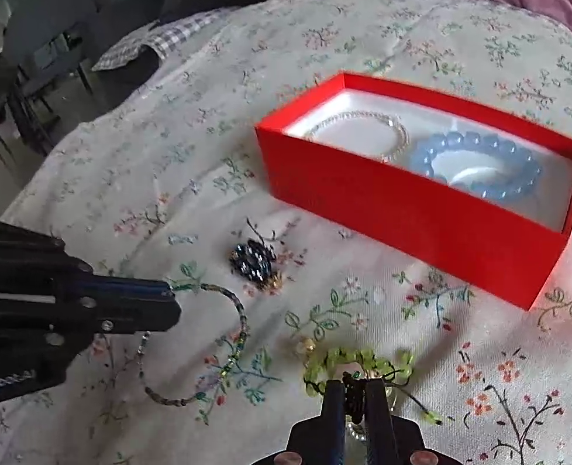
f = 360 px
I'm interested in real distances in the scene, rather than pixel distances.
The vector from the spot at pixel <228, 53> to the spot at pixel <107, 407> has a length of 0.53 m.
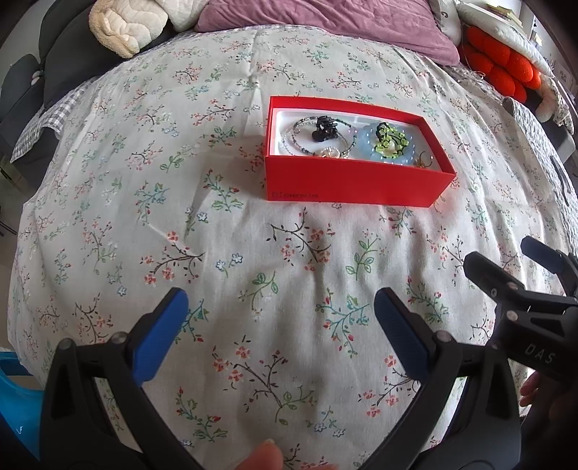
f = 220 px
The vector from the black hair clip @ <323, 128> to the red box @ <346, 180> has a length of 0.06 m.
